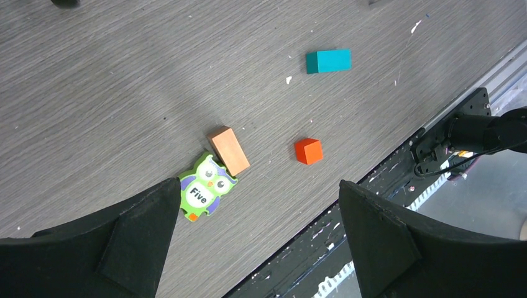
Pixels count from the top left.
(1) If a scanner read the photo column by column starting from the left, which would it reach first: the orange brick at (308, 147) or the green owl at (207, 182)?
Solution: the green owl
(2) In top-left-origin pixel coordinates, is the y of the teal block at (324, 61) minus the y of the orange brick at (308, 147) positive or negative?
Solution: negative
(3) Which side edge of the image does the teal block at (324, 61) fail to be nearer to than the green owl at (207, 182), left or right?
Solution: left
